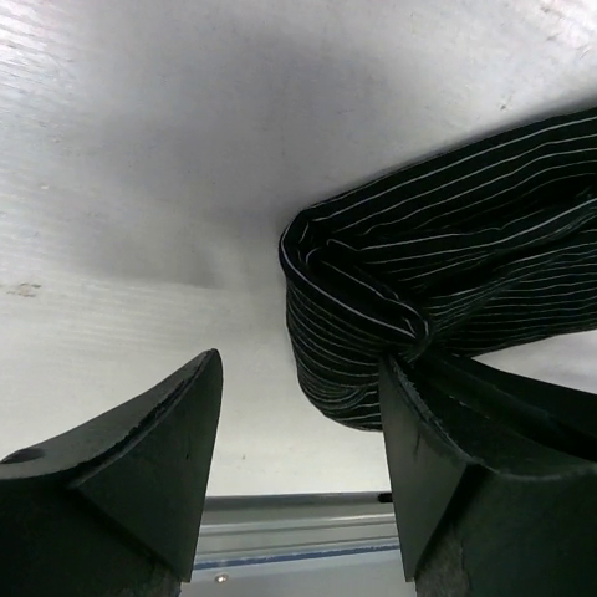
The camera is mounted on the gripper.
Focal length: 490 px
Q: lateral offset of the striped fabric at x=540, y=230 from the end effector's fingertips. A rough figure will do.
Just about 0.07 m right.
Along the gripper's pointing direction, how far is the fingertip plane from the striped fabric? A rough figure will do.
The striped fabric is 0.04 m ahead.
